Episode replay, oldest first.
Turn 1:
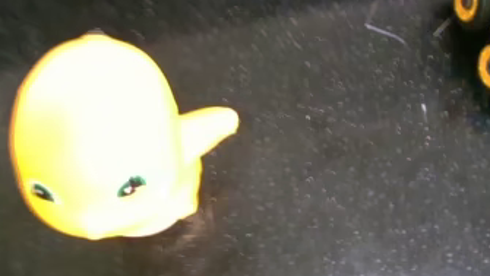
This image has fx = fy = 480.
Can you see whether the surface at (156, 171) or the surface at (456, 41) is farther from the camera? surface at (456, 41)
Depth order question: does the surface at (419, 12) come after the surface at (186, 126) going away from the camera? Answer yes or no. Yes
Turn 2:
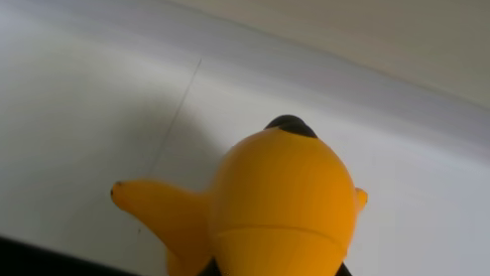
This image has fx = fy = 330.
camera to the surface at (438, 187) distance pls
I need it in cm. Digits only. 21.8
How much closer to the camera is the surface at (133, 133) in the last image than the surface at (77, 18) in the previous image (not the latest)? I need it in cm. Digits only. 11.6
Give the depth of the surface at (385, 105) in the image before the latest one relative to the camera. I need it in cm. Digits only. 29.7
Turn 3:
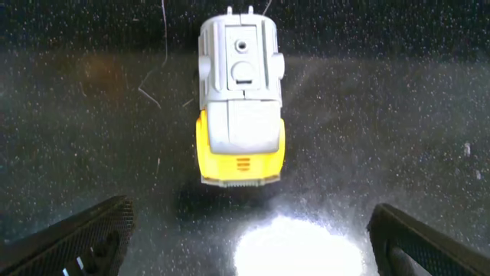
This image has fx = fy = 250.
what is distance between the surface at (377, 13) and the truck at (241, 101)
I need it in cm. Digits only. 17.9
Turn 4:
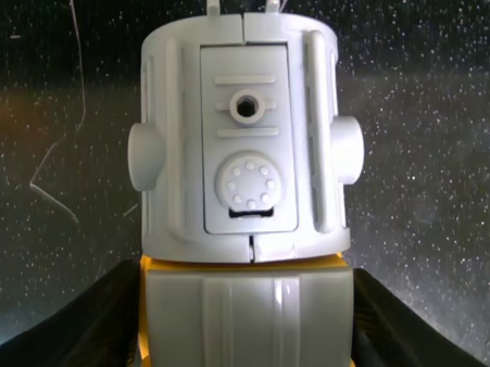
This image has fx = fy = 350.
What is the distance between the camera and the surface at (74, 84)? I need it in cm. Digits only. 13.4
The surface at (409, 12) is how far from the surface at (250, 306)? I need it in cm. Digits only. 13.9
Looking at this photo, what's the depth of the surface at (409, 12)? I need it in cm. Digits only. 14.8
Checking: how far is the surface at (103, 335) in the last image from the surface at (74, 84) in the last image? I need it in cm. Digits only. 10.6
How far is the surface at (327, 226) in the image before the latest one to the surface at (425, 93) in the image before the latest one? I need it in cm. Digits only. 14.6
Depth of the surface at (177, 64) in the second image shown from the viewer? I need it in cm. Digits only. 23.6
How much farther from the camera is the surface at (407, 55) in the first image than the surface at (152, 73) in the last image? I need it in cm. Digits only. 23.1
